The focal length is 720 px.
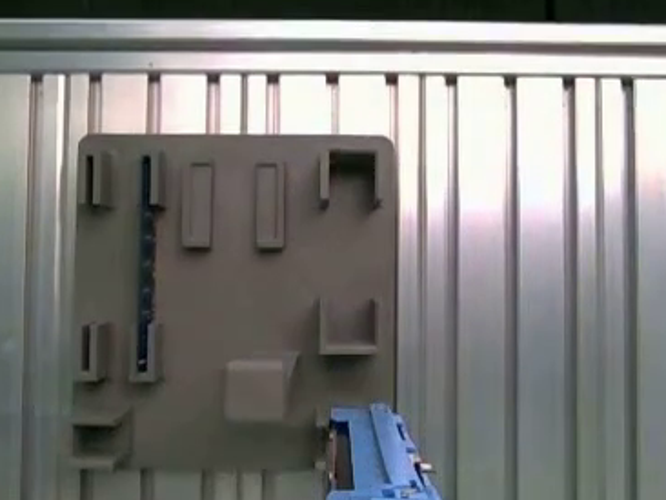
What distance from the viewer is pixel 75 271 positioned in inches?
18.18

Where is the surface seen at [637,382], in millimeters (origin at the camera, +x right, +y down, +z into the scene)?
(200, 87, 467)

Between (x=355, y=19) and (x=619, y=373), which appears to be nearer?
(x=619, y=373)

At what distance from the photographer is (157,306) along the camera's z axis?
45.7 cm

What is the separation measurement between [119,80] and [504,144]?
0.847 ft

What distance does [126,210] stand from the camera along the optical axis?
18.14 inches

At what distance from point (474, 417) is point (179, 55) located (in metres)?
0.306

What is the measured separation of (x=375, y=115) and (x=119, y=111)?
0.169m

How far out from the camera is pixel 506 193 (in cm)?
47.5

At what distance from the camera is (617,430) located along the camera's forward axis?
466 millimetres

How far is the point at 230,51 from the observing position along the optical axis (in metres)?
0.482

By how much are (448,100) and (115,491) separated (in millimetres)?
336

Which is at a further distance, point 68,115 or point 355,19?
point 355,19

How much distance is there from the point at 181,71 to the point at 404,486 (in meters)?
0.375

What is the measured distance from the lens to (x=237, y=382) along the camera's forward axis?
326mm

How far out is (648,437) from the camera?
465mm

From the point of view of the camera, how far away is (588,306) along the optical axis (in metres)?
0.470

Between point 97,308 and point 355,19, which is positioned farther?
point 355,19

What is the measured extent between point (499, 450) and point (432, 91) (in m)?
0.239

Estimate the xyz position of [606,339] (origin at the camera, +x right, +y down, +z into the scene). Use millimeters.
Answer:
(180, 58, 469)

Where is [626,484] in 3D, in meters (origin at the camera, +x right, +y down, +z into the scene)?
(0.192, 0.153, 0.464)
